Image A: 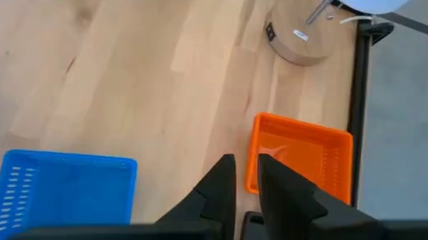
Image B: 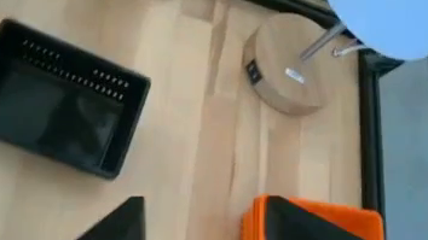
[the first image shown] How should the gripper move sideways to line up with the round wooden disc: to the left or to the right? right
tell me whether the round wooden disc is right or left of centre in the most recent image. right
